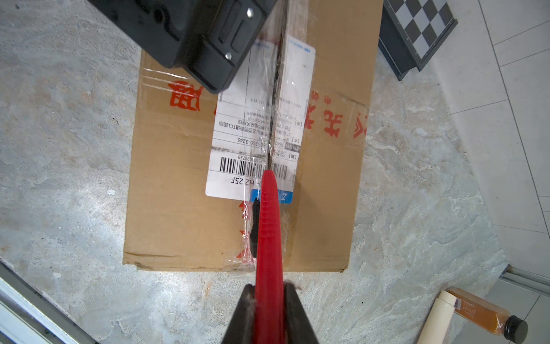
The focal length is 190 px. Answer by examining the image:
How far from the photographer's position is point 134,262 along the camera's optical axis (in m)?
0.140

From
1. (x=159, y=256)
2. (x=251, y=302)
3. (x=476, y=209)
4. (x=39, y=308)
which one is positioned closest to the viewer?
(x=251, y=302)

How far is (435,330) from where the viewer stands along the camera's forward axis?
1.319 ft

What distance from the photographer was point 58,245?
0.234 meters

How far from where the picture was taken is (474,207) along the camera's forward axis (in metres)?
0.455

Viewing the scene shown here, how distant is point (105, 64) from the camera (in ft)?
0.774

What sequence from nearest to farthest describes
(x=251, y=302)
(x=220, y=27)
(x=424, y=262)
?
(x=251, y=302) < (x=220, y=27) < (x=424, y=262)

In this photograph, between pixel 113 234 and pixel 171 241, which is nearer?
pixel 171 241

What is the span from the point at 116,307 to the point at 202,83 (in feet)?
0.974

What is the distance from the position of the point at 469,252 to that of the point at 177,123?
0.665 m

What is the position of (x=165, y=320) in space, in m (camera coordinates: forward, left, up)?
(0.274, 0.141, -0.177)

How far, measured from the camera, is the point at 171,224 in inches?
5.58

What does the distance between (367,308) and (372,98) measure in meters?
0.373

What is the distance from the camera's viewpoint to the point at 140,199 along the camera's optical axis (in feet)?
0.442

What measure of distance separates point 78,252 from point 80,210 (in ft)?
0.161

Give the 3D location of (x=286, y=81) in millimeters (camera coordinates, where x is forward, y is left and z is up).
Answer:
(156, -18, 79)

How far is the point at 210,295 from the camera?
290 millimetres

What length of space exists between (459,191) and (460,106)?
0.174m

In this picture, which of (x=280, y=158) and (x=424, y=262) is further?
(x=424, y=262)

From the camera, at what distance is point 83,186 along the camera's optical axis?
237mm

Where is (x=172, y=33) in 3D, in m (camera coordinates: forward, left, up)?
(0.088, 0.042, 0.065)

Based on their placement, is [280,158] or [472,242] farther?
[472,242]

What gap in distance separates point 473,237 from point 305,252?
548 millimetres
